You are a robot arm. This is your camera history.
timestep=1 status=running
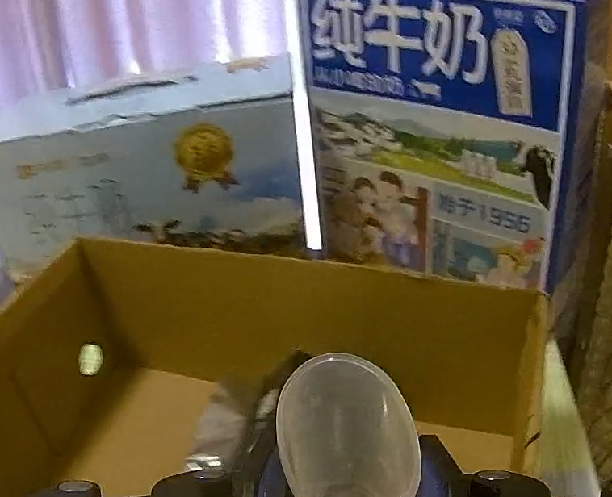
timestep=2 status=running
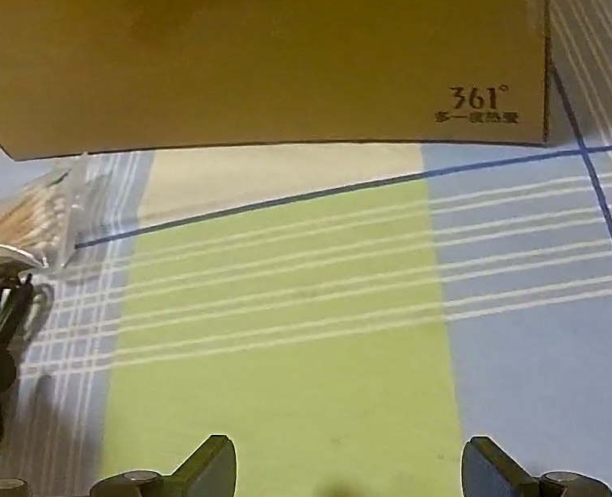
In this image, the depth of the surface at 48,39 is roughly 0.271 m.
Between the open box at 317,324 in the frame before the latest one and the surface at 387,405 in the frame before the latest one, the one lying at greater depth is the open box at 317,324 in the frame before the latest one.
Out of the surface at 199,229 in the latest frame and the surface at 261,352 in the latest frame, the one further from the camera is the surface at 199,229 in the latest frame.
